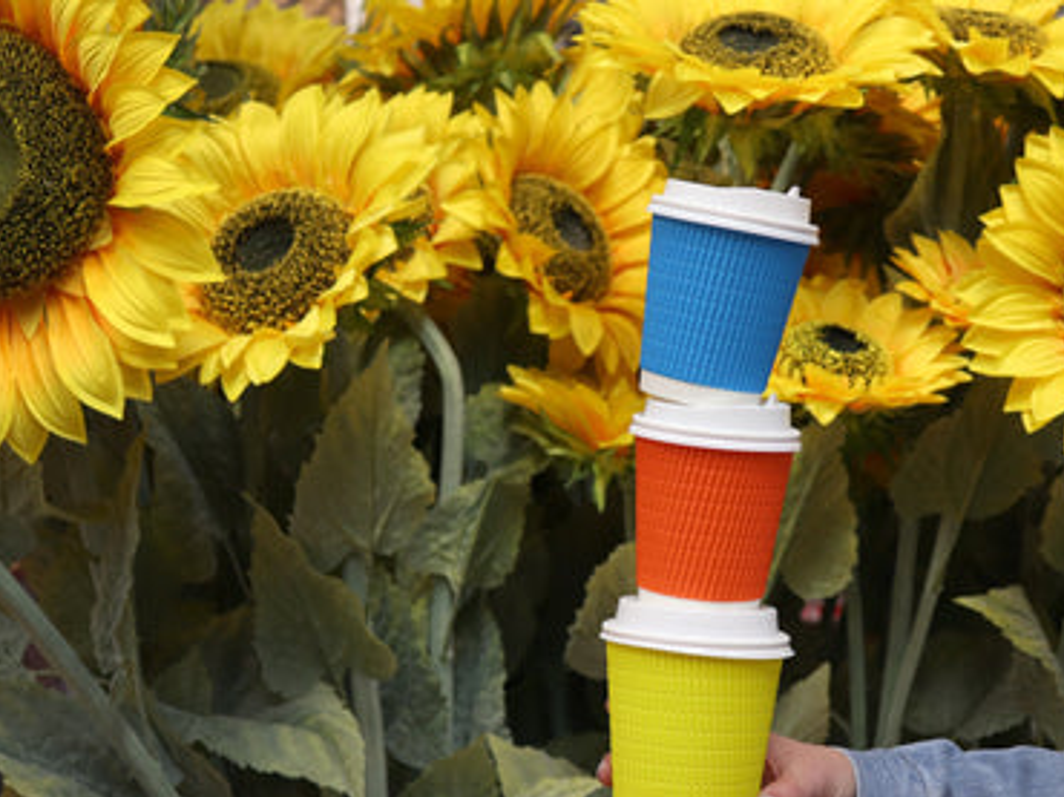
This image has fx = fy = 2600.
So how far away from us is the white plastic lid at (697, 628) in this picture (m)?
1.26 m
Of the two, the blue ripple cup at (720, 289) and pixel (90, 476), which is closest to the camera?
the blue ripple cup at (720, 289)
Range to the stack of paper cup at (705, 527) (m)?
1.26 m
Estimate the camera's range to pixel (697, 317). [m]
1.25 m
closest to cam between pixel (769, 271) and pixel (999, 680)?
pixel (769, 271)
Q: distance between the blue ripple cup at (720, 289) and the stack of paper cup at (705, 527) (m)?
0.12 m
